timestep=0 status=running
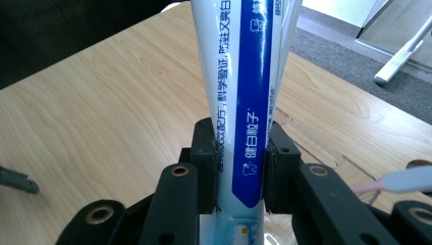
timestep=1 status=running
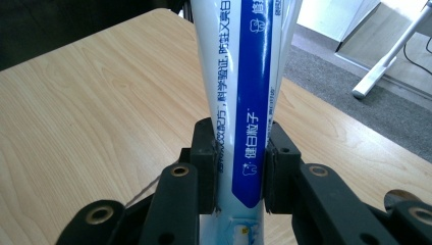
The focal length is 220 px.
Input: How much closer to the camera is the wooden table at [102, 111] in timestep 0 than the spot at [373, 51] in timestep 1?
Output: 109.0 centimeters
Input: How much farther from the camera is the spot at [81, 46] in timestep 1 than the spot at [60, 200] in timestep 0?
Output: 13.8 centimeters
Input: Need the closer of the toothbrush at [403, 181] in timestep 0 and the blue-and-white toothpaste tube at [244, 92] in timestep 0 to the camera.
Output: the blue-and-white toothpaste tube
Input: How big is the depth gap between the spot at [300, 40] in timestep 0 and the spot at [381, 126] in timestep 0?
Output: around 109.7 centimeters
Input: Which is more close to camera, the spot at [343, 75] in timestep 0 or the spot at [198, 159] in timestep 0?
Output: the spot at [198, 159] in timestep 0
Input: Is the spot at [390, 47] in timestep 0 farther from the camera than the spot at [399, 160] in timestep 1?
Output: yes
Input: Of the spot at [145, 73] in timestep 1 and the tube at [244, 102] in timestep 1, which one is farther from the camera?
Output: the spot at [145, 73] in timestep 1
